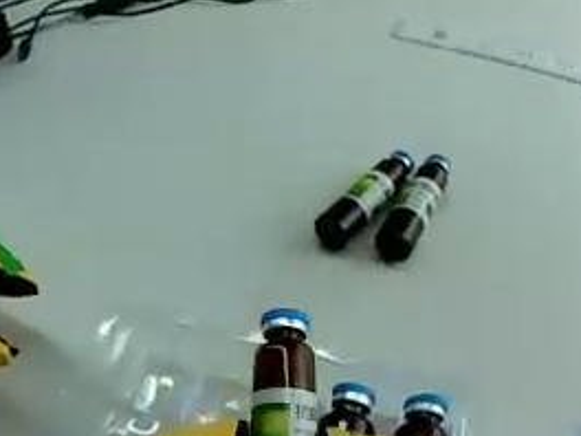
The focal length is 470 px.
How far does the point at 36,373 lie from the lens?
165mm

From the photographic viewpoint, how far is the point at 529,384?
0.154m

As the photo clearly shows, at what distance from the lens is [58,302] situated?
19.3 cm

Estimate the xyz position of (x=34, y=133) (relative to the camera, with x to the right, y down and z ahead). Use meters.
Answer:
(-0.192, -0.062, 0.306)

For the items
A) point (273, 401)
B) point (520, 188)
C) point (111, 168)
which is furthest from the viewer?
point (111, 168)

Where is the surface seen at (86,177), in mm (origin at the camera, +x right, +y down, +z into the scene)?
(-123, -24, 262)

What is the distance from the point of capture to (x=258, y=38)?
405 millimetres

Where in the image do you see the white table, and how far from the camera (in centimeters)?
(238, 148), 27.5 centimeters

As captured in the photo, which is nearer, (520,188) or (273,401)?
(273,401)

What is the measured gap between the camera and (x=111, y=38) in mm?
436

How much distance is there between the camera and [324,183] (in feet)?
0.811

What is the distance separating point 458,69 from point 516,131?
0.304 ft

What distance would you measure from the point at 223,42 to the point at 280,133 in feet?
0.553

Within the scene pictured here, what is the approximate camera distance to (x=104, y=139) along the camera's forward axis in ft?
0.953

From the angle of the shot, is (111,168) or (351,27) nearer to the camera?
(111,168)

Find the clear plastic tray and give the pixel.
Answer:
(155, 371)

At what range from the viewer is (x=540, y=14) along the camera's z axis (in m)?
0.473

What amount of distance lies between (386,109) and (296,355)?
0.740 feet

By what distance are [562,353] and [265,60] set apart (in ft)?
1.004
